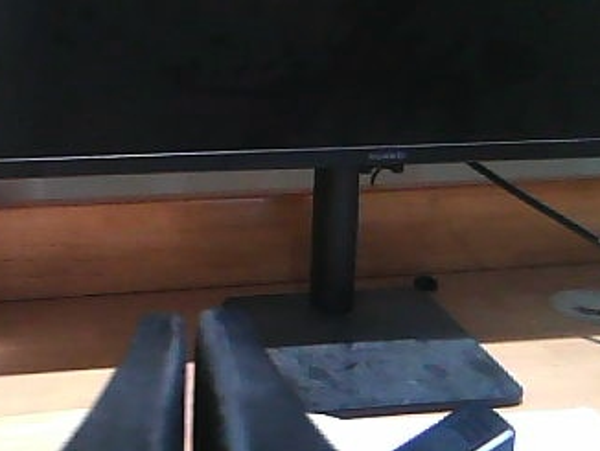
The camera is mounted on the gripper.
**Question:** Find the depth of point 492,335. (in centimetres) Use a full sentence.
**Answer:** Measured from the camera, point 492,335 is 71.2 cm away.

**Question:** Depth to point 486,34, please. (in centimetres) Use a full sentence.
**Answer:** In camera coordinates, point 486,34 has a depth of 61.5 cm.

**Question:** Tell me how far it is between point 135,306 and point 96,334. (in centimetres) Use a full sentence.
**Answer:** The Euclidean distance from point 135,306 to point 96,334 measures 4.9 cm.

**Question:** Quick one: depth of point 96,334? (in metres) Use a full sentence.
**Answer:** The depth of point 96,334 is 0.666 m.

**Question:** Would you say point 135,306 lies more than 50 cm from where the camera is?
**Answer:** yes

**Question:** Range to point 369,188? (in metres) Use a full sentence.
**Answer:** In camera coordinates, point 369,188 has a depth of 0.797 m.

